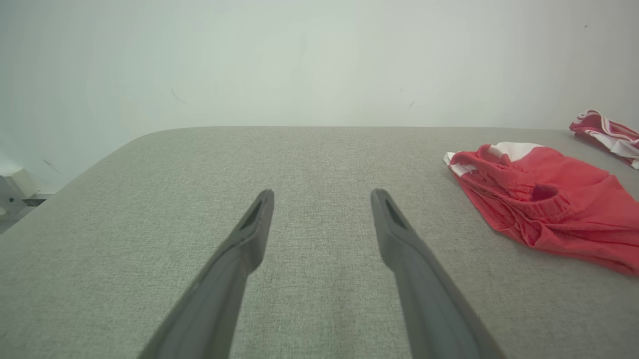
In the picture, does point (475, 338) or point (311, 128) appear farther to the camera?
point (311, 128)

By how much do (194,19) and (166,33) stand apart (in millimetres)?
74

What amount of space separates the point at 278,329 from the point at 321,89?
57.8 cm

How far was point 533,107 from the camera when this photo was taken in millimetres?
646

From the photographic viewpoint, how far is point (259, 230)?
0.087 m

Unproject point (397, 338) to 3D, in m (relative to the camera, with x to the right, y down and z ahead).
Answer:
(0.054, 0.104, 0.167)

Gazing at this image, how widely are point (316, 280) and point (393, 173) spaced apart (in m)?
0.178

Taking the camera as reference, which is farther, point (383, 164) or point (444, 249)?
point (383, 164)

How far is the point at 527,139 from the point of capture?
43.0cm

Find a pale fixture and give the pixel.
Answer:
(12, 191)

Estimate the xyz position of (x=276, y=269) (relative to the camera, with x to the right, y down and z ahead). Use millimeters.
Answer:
(-37, 67, 204)

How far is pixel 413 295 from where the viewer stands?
0.245ft

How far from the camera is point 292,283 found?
19.5 centimetres

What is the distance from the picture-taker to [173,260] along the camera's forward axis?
21.1 cm

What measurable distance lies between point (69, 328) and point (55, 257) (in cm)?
9.0

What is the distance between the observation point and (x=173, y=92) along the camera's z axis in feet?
1.967

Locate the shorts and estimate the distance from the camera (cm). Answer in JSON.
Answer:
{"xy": [549, 210], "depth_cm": 19.8}

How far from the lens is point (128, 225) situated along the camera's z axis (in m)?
0.243
